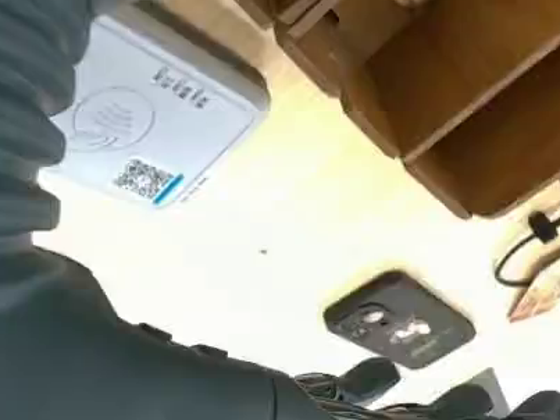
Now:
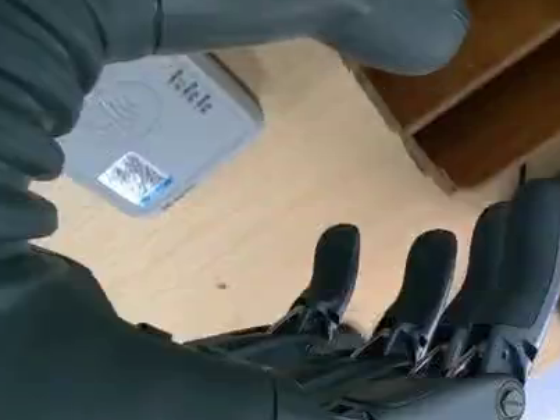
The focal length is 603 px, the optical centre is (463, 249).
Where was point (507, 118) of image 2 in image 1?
[534, 120]
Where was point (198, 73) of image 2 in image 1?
[185, 68]
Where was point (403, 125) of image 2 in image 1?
[402, 150]
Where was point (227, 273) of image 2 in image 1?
[265, 241]
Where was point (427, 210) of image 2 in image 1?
hidden
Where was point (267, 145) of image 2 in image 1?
[282, 120]
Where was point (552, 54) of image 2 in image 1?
out of view
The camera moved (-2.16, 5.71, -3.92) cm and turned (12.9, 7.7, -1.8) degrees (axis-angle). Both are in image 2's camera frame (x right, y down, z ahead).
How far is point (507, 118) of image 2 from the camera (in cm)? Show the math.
Same point in image 1: (534, 120)
Lens distortion: small
Without the rotation = (534, 120) rotated by (-12.9, -7.7, 1.8) degrees = (453, 259)
Parallax in y = 259 - 118 = 141 px
Pixels from centre = 259 - 249 = 10 px
Depth = (focal length * move down - pixels from centre * move ahead) / parallax = (603 * 5.71 - 10 * (-3.92)) / 141 = (3443.13 - (-39.2)) / 141 = 3482.33 / 141 = 24.7 cm
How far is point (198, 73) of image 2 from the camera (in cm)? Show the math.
Same point in image 1: (185, 68)
Lens distortion: small
Without the rotation = (185, 68) rotated by (-12.9, -7.7, 1.8) degrees = (99, 191)
Parallax in y = 191 - 73 = 118 px
Pixels from centre = 191 - 249 = -58 px
Depth = (focal length * move down - pixels from centre * move ahead) / parallax = (603 * 5.71 - (-58) * (-3.92)) / 118 = (3443.13 - 227.36) / 118 = 3215.77 / 118 = 27.3 cm
